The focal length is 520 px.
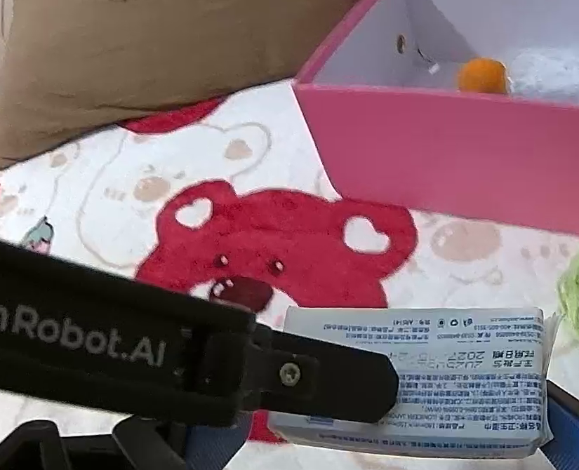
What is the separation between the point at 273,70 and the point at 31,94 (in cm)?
36.3

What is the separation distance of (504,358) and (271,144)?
404 mm

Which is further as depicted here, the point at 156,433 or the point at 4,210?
the point at 4,210

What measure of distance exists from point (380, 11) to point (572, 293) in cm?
29.3

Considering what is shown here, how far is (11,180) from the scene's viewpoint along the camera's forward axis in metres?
0.665

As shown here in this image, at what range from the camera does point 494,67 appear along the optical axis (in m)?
0.406

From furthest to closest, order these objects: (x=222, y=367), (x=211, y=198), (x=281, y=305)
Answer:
(x=211, y=198) > (x=281, y=305) > (x=222, y=367)

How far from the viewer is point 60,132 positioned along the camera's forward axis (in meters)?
0.651

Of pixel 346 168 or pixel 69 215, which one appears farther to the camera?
pixel 69 215

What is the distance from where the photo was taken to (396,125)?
1.046ft

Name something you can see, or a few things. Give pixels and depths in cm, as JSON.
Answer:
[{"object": "box", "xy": [515, 165], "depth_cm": 29.5}, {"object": "white tissue pack", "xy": [424, 383], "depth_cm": 10.9}]

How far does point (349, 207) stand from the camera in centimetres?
40.0

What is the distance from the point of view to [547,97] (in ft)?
1.272

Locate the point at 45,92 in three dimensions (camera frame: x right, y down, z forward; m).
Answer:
(-0.339, -0.195, 0.642)

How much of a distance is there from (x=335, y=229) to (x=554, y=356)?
0.185m

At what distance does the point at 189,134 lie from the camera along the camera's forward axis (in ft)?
1.830

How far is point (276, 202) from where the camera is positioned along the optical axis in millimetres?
431

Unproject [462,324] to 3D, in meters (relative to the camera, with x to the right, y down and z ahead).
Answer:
(0.040, 0.021, 0.116)
